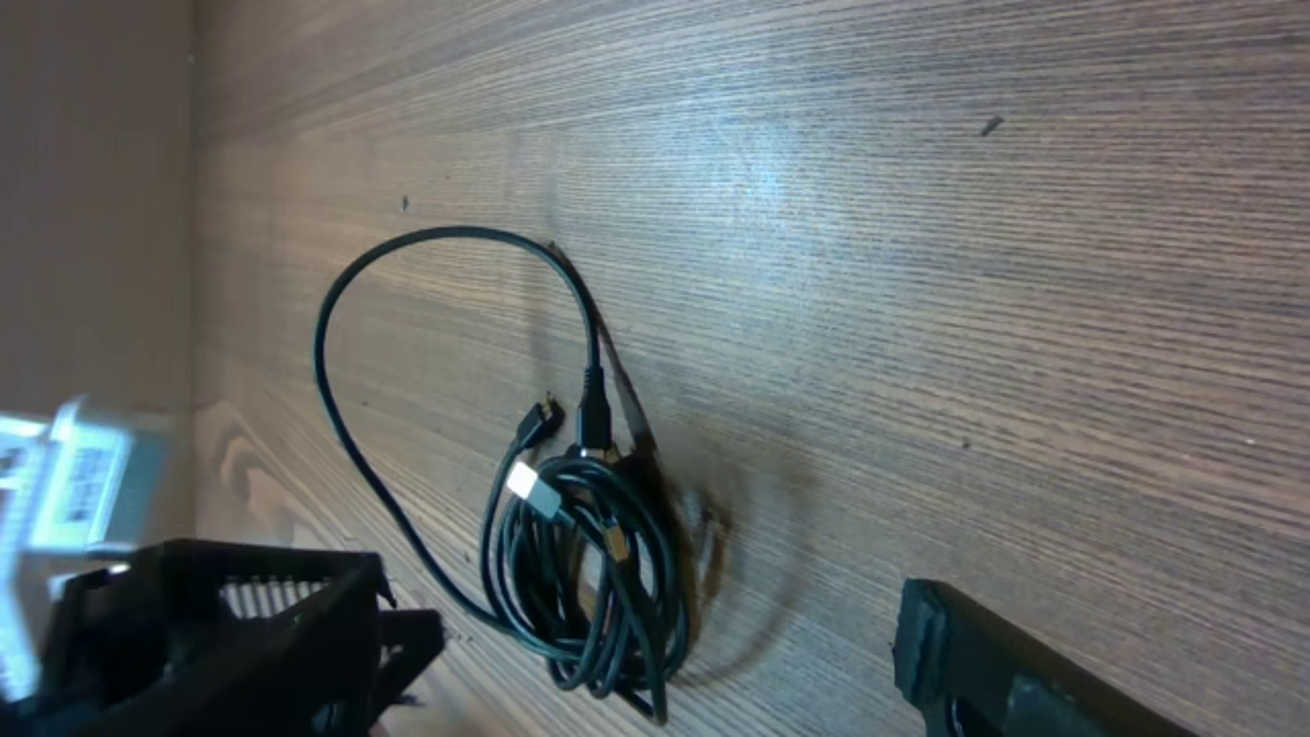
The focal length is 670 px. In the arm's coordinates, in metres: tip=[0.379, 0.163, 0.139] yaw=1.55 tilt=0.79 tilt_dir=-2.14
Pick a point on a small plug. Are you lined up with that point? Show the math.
Small plug: pixel (543, 418)
Going straight down, the gripper lands at: (959, 463)
Error right in the image ≈ -0.201 m
Error up in the image ≈ -0.003 m
Image right, in the arm's axes = (cos(yaw), sin(yaw)) = (cos(1.55), sin(1.55)) = (0.021, 1.000)
Image up, in the arm's axes = (-sin(yaw), cos(yaw)) = (-1.000, 0.021)
Move = error right × image right + error up × image up = -0.201 × (0.021, 1.000) + (-0.003) × (-1.000, 0.021) = (-0.001, -0.201) m
Goal = tip + move = (0.379, 0.163) + (-0.001, -0.201) = (0.378, -0.038) m
Distance to move = √((-0.001)² + (-0.201)²) = 0.201 m
Lined up (within 0.02 m)? 0.201 ≥ 0.02, so no
